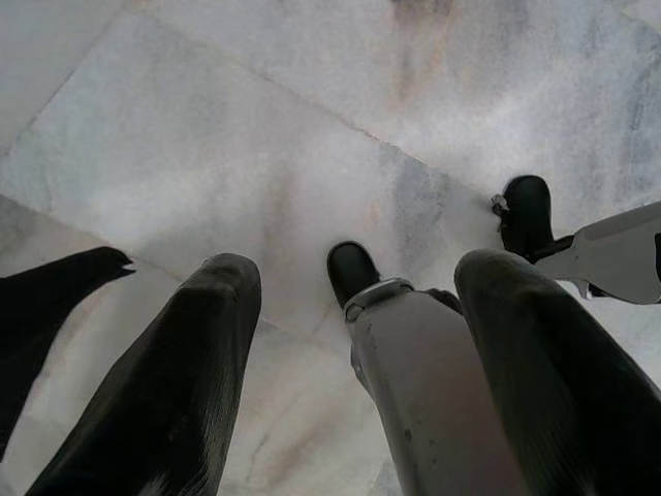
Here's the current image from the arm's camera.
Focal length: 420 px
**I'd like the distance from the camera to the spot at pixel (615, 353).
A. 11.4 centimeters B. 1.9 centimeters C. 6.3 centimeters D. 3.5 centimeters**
C

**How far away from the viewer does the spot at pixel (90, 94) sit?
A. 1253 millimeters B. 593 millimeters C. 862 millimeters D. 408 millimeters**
B

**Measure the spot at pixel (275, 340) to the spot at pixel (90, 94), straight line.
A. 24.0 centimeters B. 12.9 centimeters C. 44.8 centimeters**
C

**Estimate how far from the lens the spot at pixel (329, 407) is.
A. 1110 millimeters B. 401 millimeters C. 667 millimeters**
C

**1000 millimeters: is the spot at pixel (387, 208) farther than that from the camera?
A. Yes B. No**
B

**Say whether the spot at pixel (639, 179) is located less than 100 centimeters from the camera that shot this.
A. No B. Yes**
B

